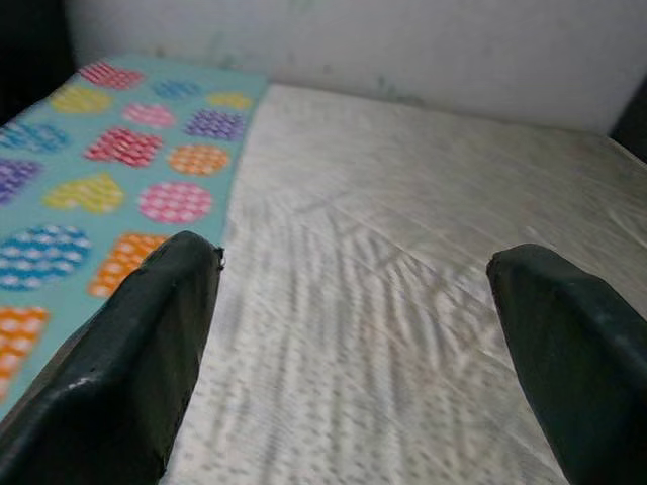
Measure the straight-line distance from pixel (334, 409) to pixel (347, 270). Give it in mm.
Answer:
255mm
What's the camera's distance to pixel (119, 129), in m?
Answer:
0.938m
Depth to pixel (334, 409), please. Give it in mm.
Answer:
508mm
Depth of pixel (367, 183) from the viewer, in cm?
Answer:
94.3cm
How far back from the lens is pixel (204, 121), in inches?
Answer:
40.8in
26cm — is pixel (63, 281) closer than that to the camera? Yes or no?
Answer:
no
